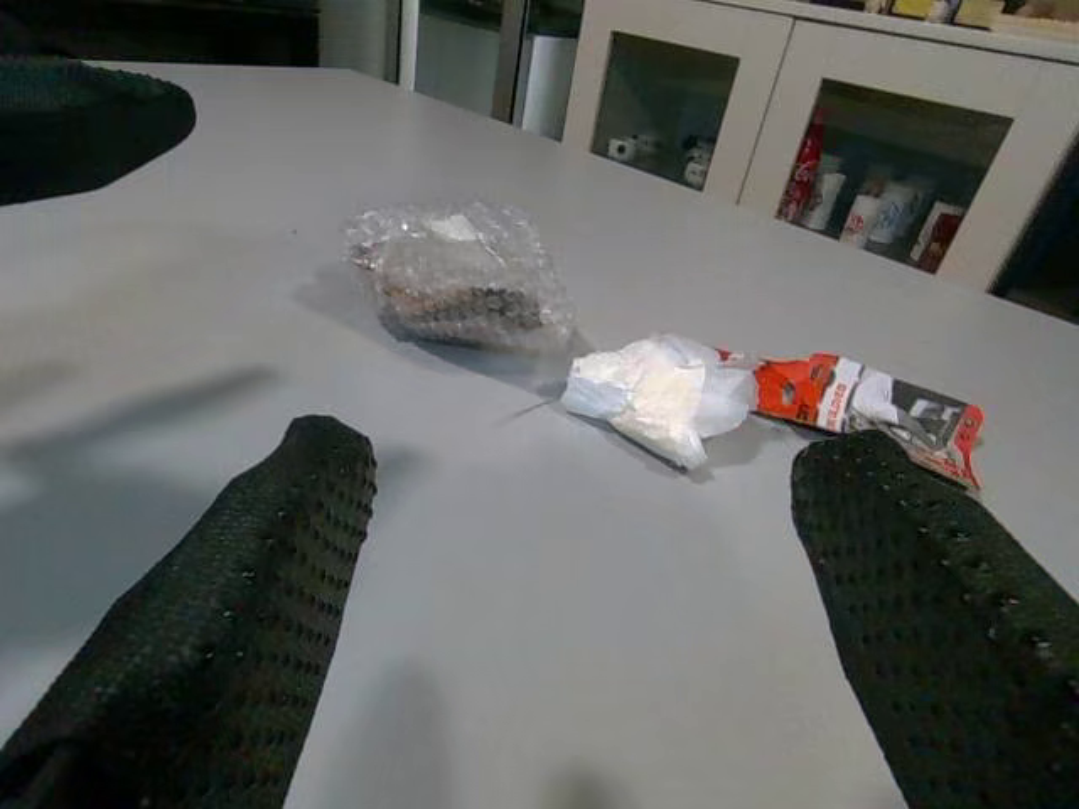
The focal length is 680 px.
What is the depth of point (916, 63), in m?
0.822
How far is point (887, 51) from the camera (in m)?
0.836
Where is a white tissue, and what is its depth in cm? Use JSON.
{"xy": [665, 391], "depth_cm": 27.0}
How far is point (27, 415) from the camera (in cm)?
23.5
